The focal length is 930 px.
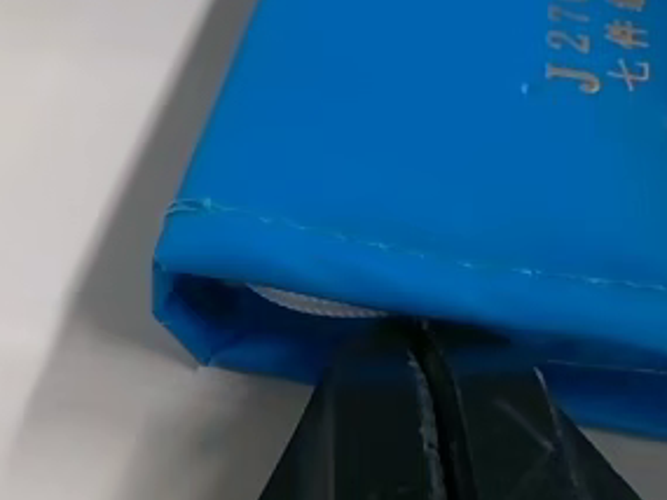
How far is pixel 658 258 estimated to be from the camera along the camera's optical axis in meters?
0.092

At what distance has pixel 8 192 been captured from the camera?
0.119 m

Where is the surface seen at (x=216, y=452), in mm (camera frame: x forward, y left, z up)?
(98, 13, -22)

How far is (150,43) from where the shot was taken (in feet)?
0.459

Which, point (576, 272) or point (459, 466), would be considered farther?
point (576, 272)

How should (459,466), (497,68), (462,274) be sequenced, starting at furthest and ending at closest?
(497,68) → (462,274) → (459,466)

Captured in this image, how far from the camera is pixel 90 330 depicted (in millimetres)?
106

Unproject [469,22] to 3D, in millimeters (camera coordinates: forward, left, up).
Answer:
(116, -17, 29)

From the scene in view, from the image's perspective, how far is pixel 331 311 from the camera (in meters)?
0.098

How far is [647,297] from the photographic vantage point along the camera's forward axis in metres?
0.089

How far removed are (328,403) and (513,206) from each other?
0.104 ft

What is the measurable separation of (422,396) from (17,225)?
0.063 meters

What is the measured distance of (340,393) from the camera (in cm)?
7.8

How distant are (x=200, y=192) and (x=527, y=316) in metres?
0.035

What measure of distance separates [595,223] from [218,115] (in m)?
0.042

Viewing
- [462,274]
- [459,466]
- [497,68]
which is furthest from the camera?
[497,68]

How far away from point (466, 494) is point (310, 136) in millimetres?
48

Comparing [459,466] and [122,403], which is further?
[122,403]

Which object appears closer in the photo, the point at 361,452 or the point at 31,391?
the point at 361,452

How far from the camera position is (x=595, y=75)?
11.1cm

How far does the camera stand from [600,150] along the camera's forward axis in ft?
0.335

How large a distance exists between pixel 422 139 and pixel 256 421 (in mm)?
36

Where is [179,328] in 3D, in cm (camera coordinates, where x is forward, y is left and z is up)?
(9.9, 1.7, -0.9)
